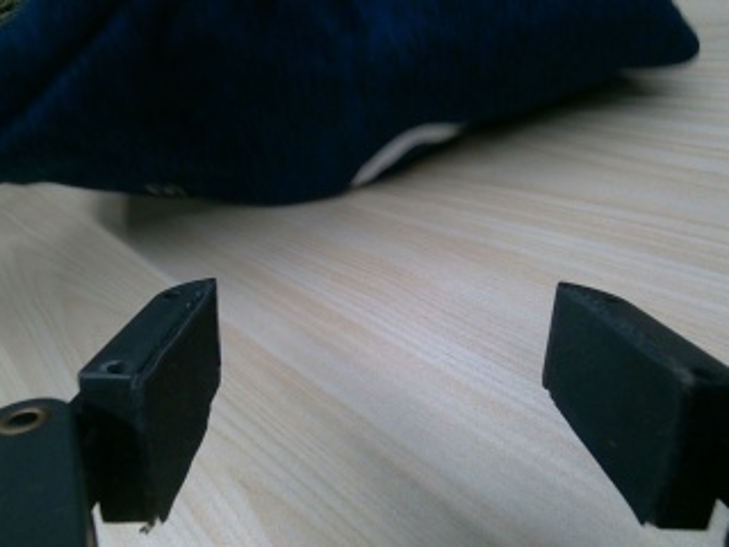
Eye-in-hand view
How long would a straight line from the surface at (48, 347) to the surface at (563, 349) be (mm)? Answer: about 227 mm
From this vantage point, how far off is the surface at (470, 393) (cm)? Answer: about 15.8 cm
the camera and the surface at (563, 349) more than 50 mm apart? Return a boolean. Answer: true
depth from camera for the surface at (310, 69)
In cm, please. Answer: about 21.2 cm
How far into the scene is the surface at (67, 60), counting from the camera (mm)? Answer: about 186 mm
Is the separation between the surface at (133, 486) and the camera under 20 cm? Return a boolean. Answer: true
